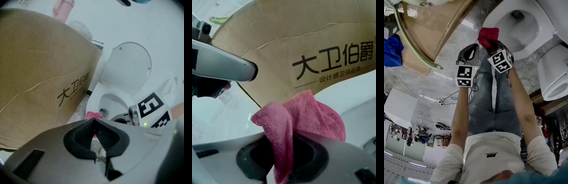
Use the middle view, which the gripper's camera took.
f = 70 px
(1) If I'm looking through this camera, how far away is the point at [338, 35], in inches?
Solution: Approximately 6.0 in
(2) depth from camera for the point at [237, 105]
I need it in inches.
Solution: Approximately 49.9 in
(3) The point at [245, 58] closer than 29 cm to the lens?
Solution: Yes
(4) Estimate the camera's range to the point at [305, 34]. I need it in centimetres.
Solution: Approximately 16.3 cm
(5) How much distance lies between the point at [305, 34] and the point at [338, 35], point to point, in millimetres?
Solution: Approximately 104 mm
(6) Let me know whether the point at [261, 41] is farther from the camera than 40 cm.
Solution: No
